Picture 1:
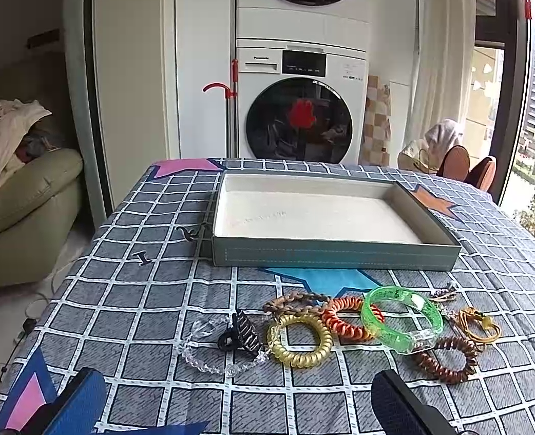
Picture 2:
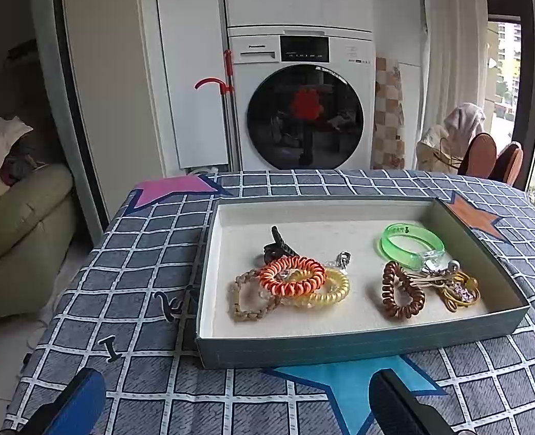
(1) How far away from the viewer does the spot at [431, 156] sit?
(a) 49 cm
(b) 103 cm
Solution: (b)
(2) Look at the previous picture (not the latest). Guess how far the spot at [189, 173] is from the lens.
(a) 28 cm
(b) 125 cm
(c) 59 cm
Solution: (c)
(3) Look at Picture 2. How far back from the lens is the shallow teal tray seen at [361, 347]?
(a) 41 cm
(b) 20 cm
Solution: (b)
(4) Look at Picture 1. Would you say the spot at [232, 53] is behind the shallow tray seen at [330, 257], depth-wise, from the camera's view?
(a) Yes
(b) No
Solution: (a)
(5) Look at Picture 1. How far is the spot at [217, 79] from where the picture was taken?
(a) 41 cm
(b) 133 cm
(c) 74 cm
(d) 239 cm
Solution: (b)
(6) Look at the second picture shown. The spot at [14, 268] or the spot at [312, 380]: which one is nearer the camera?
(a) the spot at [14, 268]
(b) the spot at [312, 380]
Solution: (b)
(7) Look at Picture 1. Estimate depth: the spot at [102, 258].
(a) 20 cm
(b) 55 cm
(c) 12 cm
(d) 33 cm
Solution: (d)
